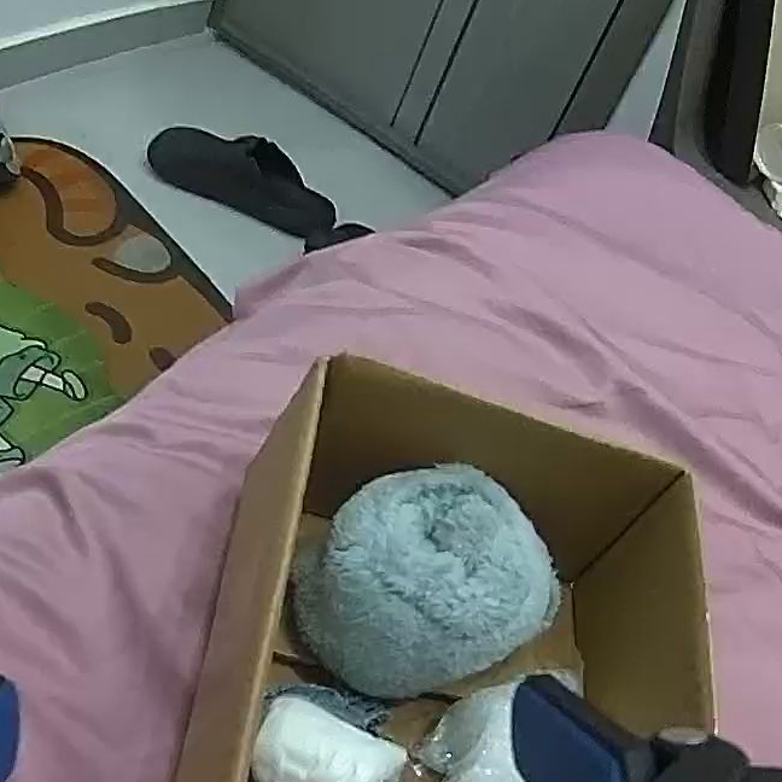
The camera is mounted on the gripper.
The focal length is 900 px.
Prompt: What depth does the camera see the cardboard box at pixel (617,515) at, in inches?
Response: Roughly 13.6 inches.

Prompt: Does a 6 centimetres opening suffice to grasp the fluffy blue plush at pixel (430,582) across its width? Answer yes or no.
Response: No.

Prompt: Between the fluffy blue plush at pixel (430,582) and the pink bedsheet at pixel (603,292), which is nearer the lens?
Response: The fluffy blue plush.

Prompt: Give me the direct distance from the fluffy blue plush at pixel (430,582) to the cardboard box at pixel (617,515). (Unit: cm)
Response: Roughly 10.5 centimetres.

